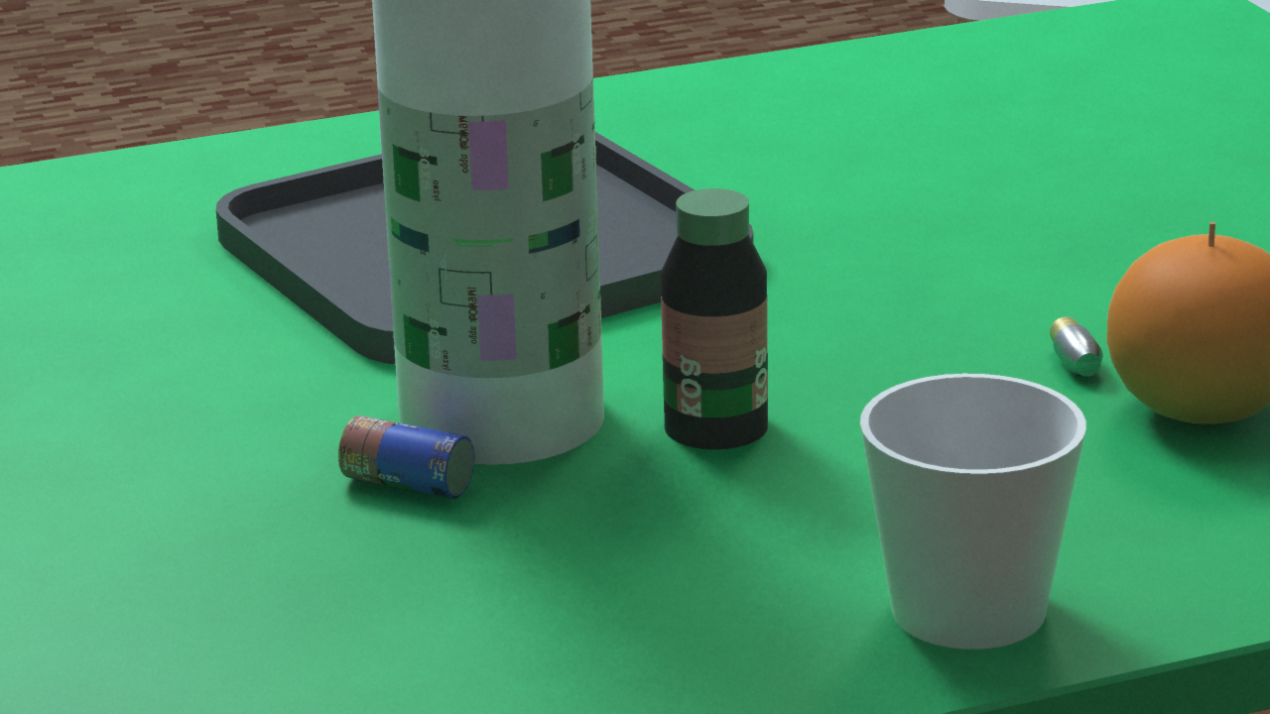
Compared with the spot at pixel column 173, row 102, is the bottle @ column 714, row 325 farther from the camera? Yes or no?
no
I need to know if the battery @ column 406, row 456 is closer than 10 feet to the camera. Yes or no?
yes
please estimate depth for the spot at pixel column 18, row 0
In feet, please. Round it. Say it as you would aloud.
fourteen feet
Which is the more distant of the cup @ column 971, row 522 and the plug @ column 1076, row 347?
the plug
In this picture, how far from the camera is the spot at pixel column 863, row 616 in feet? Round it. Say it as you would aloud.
four feet
